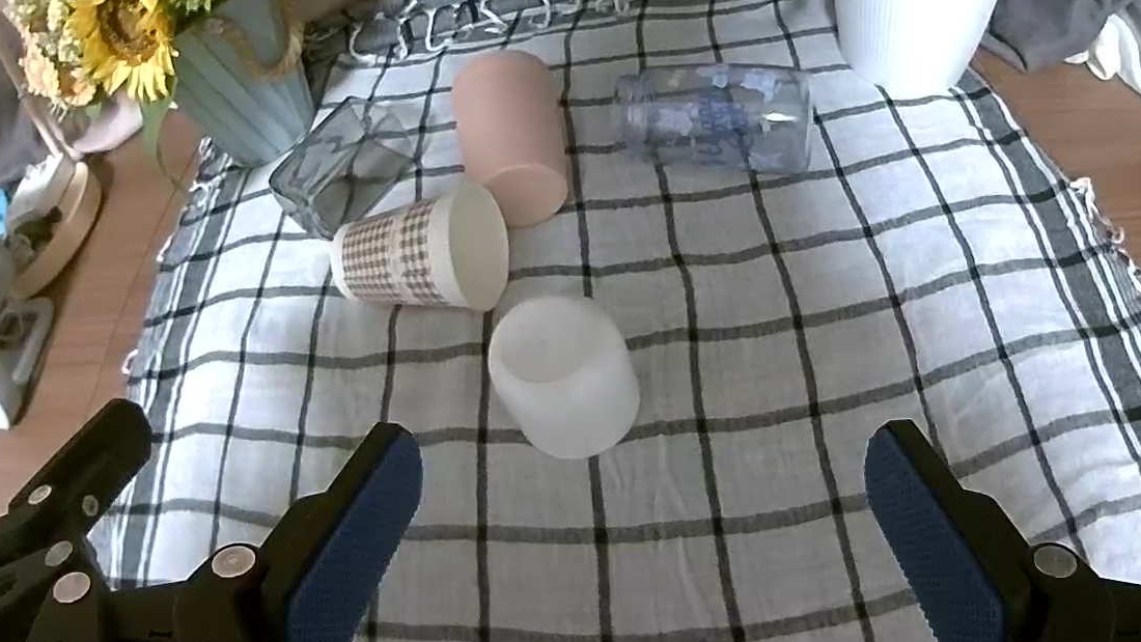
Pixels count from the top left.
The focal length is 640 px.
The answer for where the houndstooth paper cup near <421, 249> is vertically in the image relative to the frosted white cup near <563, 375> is up.
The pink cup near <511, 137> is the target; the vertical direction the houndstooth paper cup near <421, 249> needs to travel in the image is up.
